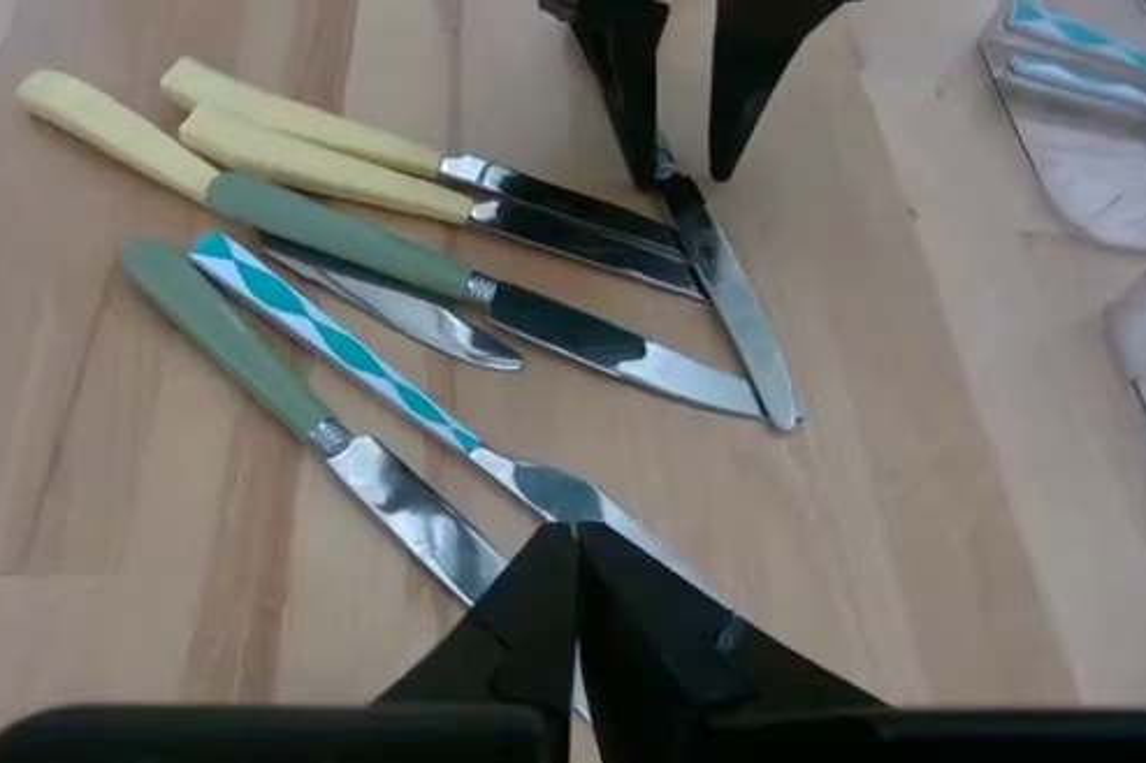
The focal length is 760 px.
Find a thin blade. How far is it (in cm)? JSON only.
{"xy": [583, 337], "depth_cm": 25.9}
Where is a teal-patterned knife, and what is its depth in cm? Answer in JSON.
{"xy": [557, 495], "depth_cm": 23.2}
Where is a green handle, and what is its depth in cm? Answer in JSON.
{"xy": [161, 270], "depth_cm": 24.6}
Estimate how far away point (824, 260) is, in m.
0.29
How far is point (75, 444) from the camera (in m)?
0.23
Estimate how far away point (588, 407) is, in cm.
24.9
